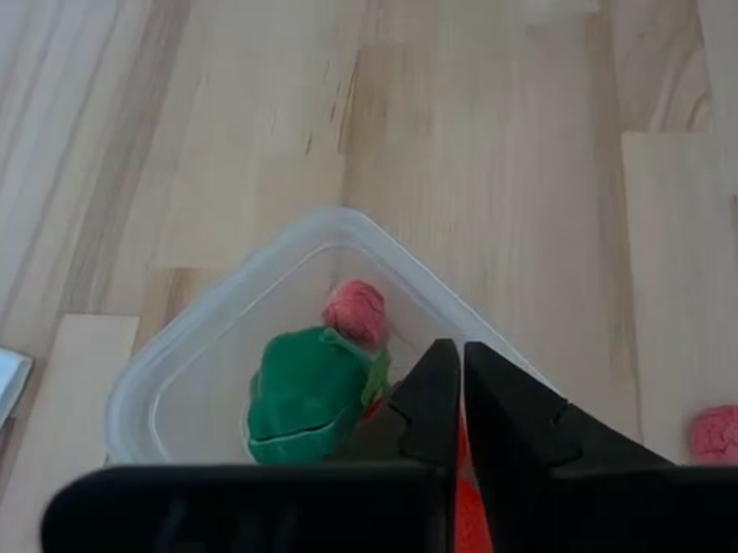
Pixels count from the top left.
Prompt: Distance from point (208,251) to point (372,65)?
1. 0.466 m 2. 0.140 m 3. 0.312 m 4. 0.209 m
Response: 2.

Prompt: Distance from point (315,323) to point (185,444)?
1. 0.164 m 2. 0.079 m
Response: 2.

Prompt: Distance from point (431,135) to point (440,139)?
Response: 0.005 m.

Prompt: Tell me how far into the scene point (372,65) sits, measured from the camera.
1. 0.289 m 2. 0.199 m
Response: 1.

